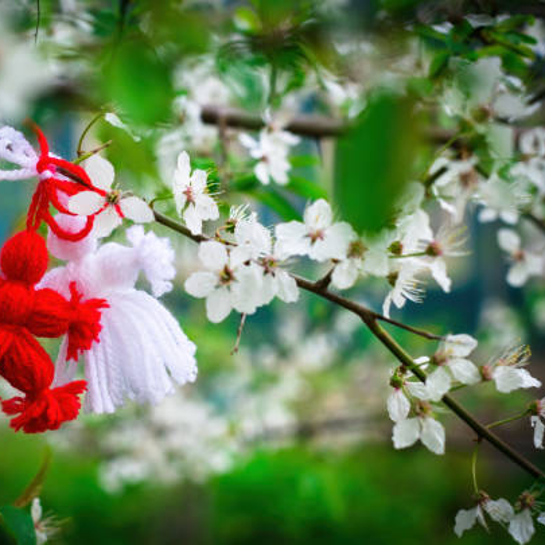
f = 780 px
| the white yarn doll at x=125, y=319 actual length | 5.6 cm |
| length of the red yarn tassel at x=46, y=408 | 2.3 cm |
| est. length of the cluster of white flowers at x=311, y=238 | 7.4 cm |
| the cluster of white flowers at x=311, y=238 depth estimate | 22.8 cm |
